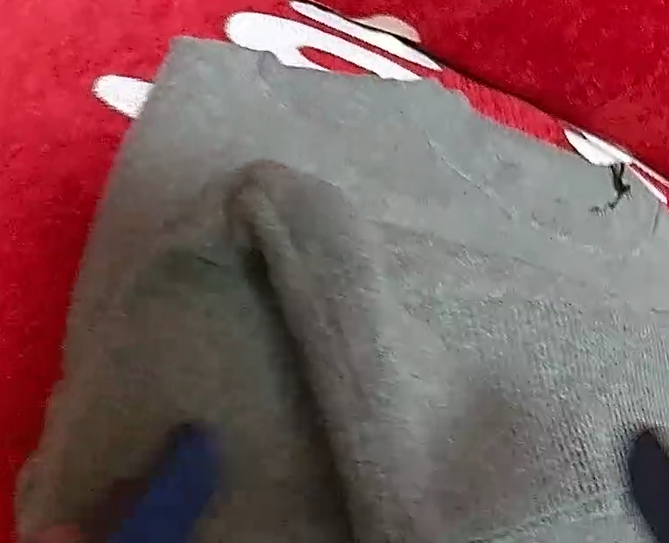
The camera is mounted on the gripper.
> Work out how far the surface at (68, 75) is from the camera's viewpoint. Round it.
0.20 m
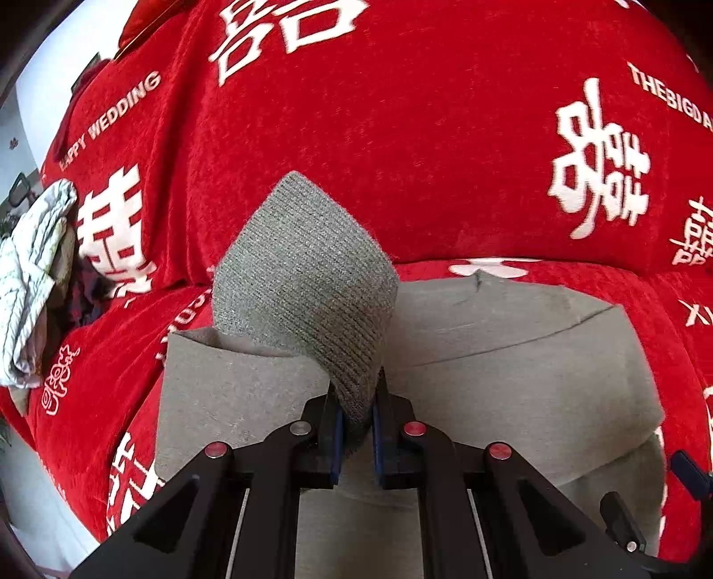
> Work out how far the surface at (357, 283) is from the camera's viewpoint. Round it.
0.10 m
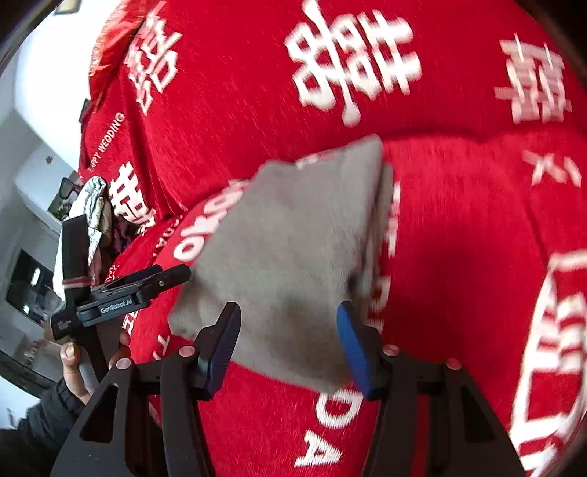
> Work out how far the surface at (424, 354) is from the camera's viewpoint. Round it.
0.12 m
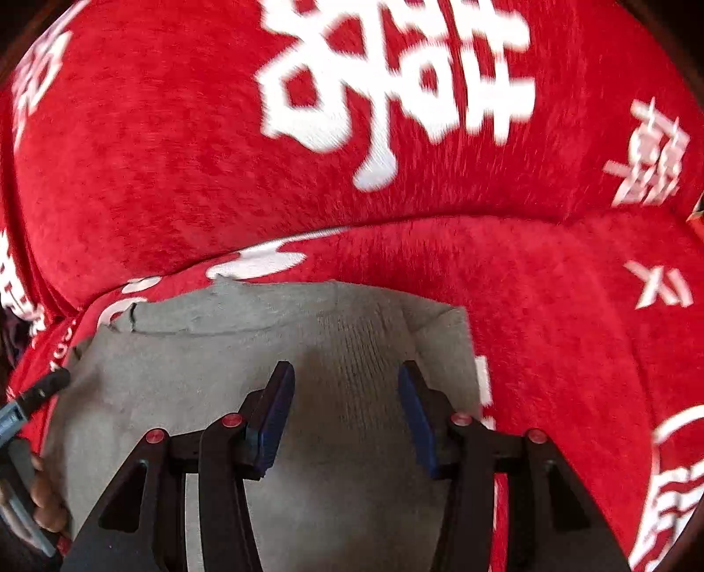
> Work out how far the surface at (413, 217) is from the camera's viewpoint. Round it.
0.23 m
